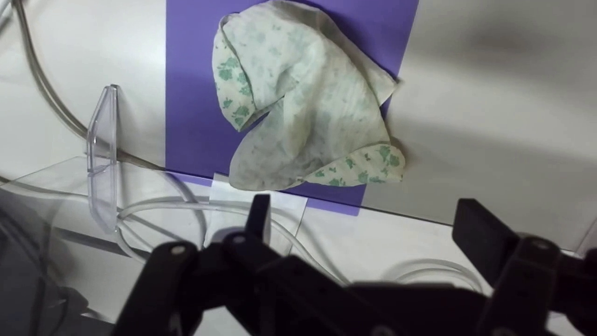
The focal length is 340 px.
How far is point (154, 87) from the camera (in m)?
0.41
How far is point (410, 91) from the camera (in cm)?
38.0
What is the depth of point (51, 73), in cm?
41.5
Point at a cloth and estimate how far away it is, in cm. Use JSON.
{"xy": [293, 71], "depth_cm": 33.0}
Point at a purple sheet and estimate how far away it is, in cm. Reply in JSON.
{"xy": [374, 21], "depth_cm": 35.6}
